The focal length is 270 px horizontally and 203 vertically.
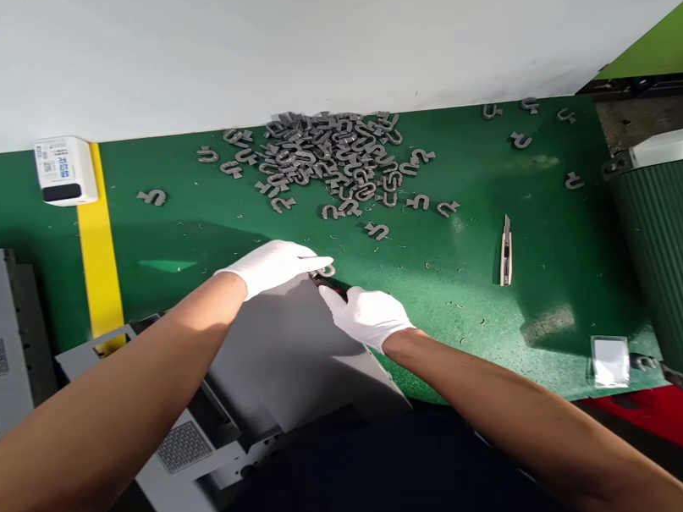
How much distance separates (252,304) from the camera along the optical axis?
44.2 centimetres

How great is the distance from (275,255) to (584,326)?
1.822 ft

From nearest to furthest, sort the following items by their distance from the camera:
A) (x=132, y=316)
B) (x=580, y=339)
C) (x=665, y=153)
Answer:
(x=665, y=153), (x=580, y=339), (x=132, y=316)

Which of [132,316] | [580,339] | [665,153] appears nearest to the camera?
[665,153]

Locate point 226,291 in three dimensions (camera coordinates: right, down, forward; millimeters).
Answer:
(-121, 50, 315)

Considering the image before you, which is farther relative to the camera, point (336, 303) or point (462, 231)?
point (462, 231)

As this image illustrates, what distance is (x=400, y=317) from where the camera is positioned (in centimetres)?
37.6

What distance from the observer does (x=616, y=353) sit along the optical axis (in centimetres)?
41.2

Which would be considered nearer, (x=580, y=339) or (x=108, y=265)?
(x=580, y=339)

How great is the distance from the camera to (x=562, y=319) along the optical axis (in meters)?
0.428

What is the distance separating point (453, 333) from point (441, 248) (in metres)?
0.194

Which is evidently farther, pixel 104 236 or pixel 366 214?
pixel 104 236

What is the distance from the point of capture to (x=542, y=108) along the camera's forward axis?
0.459 meters

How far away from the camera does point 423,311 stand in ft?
1.438

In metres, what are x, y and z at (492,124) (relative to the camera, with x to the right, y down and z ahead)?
(0.285, -0.332, 0.468)

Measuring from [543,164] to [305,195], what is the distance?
0.448m

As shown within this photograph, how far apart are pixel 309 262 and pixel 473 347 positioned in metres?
0.328

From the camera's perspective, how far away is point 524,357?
42.1 centimetres

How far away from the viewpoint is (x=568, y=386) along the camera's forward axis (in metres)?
0.414

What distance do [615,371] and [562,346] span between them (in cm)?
10.8

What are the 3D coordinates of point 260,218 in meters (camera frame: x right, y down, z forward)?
(-0.137, -0.087, 0.497)

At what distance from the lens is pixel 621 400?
1085mm

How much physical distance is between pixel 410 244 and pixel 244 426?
0.460 m
